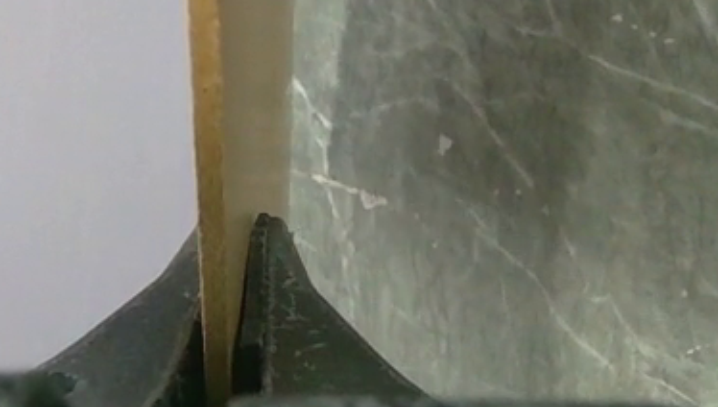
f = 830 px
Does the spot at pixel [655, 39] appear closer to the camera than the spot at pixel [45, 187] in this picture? Yes
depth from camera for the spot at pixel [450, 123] Approx. 51.4 cm
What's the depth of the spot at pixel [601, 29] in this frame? Approx. 42.9 cm
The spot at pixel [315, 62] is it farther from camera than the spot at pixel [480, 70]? Yes
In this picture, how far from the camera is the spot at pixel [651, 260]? Approx. 42.3 cm
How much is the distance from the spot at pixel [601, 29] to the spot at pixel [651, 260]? Approx. 11.7 cm
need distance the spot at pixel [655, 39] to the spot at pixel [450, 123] Approx. 14.0 cm
